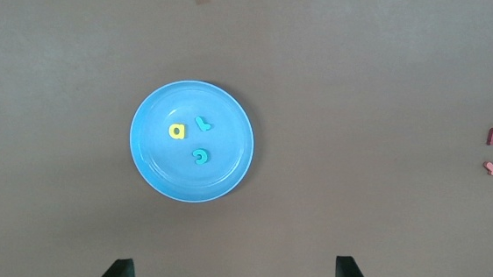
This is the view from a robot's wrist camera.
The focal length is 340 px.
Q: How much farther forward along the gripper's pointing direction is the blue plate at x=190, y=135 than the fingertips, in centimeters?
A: 39.9 cm
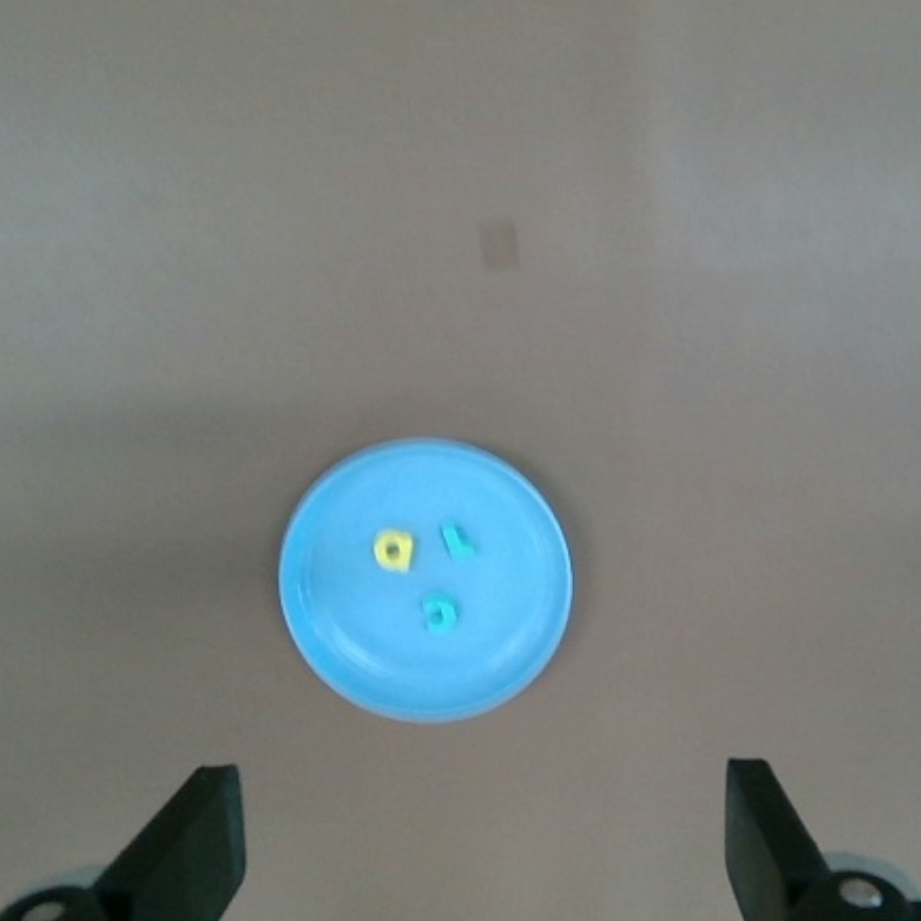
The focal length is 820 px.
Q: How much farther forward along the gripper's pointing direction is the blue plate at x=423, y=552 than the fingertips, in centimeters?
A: 40.8 cm
